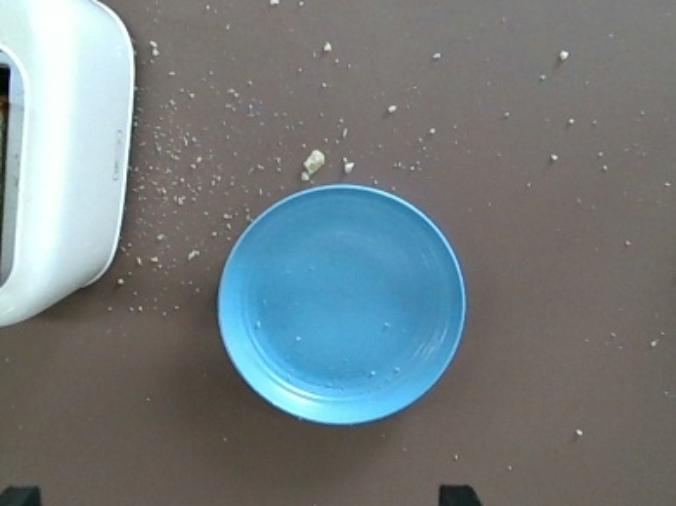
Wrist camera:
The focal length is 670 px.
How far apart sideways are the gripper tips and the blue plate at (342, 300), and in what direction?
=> right 5.7 centimetres
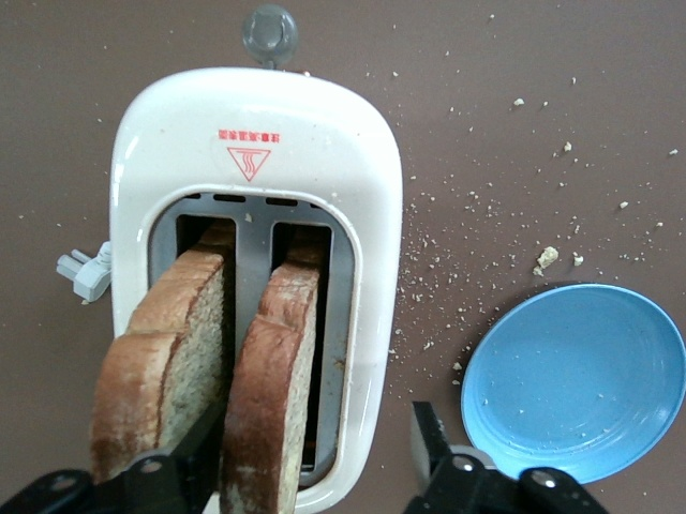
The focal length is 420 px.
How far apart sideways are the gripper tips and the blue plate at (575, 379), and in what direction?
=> right 21.8 centimetres
